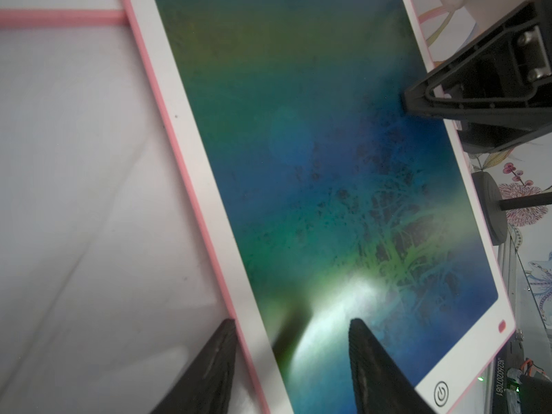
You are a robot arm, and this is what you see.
**Figure out whether pixel column 296, row 178 or pixel column 403, row 104 is nearer the camera.**
pixel column 296, row 178

**Quick check: how far is pixel column 296, row 178 from pixel column 105, row 32?**
9.4 centimeters

**I'd like the distance from the camera to pixel column 509, row 220.**
43.5 centimeters

**Calculate the distance from pixel column 403, row 104 to pixel column 313, row 137.**
8.1 centimeters

**How far into the scene is pixel column 313, row 137, counting from the camera?**
12.1 centimeters

**Say the depth of pixel column 461, row 288.**
15.2 centimeters

**Estimate depth: pixel column 69, row 103.**
8.6 centimeters

